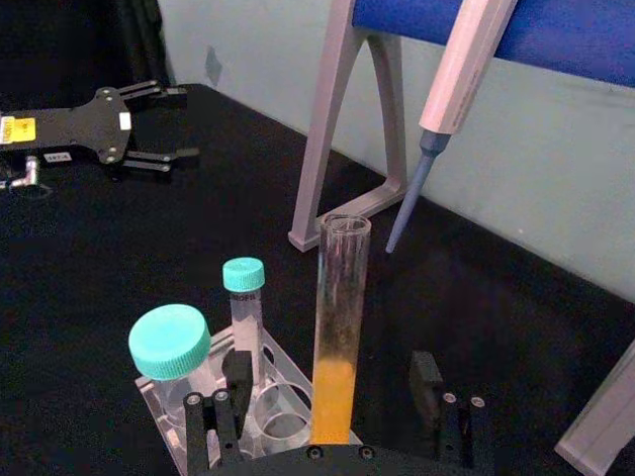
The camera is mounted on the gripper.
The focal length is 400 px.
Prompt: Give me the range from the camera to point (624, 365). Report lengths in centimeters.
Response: 22.3 centimeters

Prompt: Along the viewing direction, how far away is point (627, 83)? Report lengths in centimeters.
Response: 18.9 centimeters

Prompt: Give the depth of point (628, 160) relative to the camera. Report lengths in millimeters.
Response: 308 millimeters

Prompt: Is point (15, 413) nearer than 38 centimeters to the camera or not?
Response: Yes

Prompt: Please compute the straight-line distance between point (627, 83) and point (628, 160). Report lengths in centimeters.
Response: 15.3 centimeters

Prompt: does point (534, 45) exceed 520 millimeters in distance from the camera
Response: No

